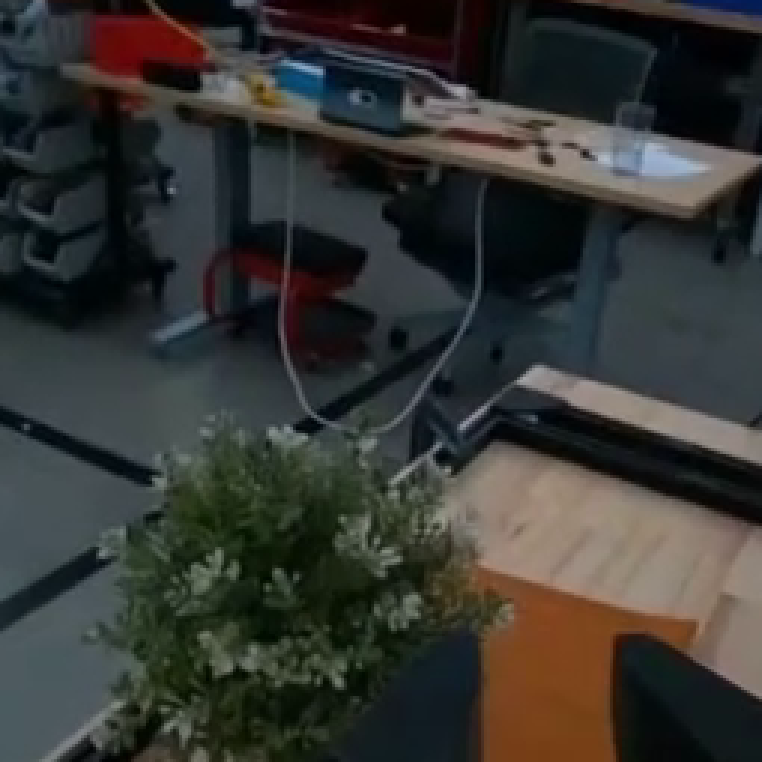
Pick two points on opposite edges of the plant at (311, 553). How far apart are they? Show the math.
Real size ≈ 17.4 cm
Edge pixels: (114, 699), (427, 469)
Apparent size = √((427 − 114)² + (699 − 469)²) = 388 px
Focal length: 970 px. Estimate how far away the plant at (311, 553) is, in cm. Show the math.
Depth = focal length × real size ÷ apparent size = 970 × 17.4 ÷ 388 = 43.5 cm
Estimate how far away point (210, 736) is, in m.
0.402
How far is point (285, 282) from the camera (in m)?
3.031
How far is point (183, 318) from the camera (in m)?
3.308
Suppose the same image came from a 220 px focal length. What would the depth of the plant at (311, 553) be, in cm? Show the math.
Depth = focal length × real size ÷ apparent size = 220 × 17.4 ÷ 388 = 9.9 cm
